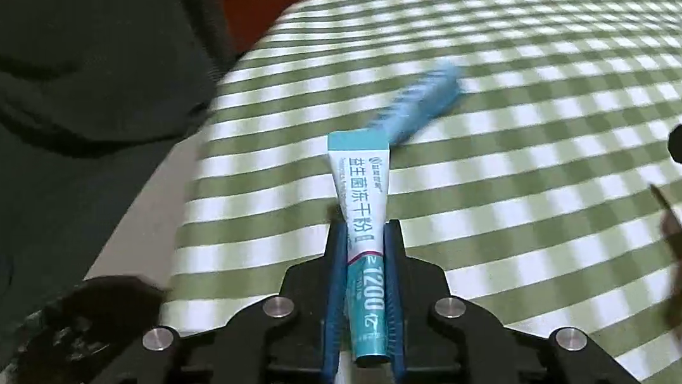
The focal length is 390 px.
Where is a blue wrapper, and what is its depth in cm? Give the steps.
Position in the image: (420, 101)
Opposite edges: (404, 88), (429, 123)
Apparent span = √((429 − 404)² + (123 − 88)²) = 43 px
Real span ≈ 2.2 cm
Depth = focal length × real span / apparent span = 390 × 2.2 / 43 = 20.0 cm
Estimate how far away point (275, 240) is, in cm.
16.2
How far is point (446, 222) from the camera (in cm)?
16.3
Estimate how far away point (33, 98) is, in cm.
86.6
